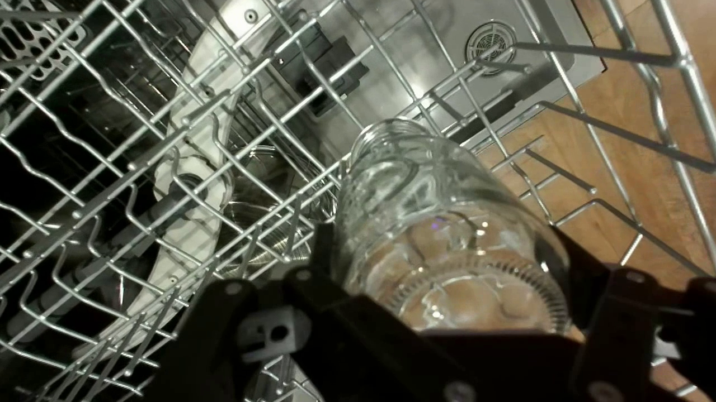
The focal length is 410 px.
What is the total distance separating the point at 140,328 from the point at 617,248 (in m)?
1.09

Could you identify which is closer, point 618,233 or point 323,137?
point 323,137

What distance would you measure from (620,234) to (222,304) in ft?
3.80

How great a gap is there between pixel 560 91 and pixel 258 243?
57.2cm

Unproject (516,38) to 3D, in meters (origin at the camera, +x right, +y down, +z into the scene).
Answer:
(0.248, -0.261, 0.654)

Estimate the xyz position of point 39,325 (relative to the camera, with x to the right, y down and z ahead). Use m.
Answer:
(-0.259, 0.100, 0.332)

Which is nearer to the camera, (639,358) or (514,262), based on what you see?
(639,358)

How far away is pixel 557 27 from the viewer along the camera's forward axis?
62.4cm

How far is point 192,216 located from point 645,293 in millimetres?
322

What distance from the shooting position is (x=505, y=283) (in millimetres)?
130

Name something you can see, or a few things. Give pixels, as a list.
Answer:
- glass jar (431, 217)

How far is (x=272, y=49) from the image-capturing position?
11.10 inches

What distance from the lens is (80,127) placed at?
0.65 meters

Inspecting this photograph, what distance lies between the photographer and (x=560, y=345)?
0.09 metres

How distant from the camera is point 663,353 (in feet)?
0.38

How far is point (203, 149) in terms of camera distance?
0.33 m

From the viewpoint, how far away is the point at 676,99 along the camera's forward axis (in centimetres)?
90.3

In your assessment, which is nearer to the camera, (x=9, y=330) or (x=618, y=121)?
(x=9, y=330)
